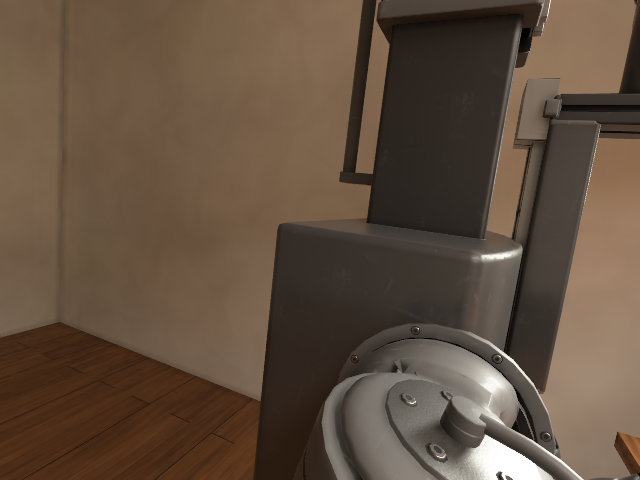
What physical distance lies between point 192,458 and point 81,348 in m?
1.568

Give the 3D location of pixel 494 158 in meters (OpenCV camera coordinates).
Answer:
(0.146, -0.068, 0.296)

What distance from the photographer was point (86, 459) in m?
1.715

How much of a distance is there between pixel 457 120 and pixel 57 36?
12.047 ft

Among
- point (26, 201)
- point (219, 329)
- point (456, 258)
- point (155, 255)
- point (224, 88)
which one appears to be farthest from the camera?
point (26, 201)

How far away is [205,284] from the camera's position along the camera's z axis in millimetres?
2450

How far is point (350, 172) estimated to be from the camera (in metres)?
0.394

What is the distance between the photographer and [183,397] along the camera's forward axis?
2.285m

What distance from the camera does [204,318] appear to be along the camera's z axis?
2477 millimetres

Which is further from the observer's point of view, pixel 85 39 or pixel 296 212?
pixel 85 39

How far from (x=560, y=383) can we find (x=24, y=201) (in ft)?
12.311

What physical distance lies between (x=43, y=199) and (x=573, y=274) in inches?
145.08

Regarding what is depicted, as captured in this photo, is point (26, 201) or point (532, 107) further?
point (26, 201)

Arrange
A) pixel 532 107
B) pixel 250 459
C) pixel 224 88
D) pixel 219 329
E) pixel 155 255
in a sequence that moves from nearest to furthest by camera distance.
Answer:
1. pixel 532 107
2. pixel 250 459
3. pixel 224 88
4. pixel 219 329
5. pixel 155 255

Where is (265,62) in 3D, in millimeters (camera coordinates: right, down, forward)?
(-329, -1070, 2131)

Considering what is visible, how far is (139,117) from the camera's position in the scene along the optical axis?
2587 mm

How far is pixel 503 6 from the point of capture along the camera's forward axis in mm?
276

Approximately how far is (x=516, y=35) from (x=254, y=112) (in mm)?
2082

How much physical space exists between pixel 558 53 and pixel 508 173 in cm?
53.9

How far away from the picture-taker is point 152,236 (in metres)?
2.623

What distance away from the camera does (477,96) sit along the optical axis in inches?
11.71

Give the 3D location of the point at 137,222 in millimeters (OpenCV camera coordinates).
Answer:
(-1381, -132, 2676)
